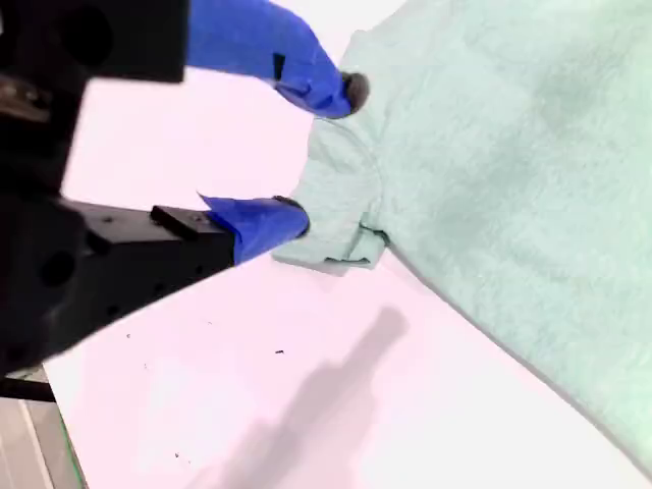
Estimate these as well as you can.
(1) Which of the surface at [549, 453] and the surface at [229, 398] is at the front, depth-wise?
Solution: surface at [549, 453]
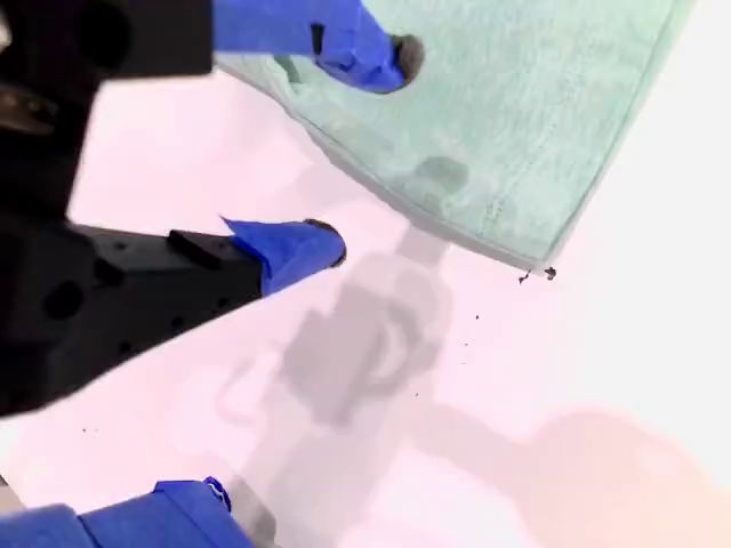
(2) Which of the surface at [158, 389] and the surface at [699, 304] is at the front, depth-wise?
Solution: surface at [699, 304]
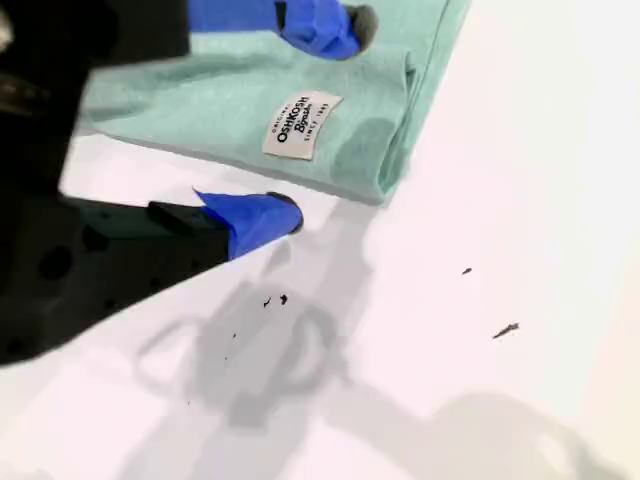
(3) Which of the surface at [86, 422] and the white table @ [520, 149] is at the front, depth-wise?
Solution: white table @ [520, 149]
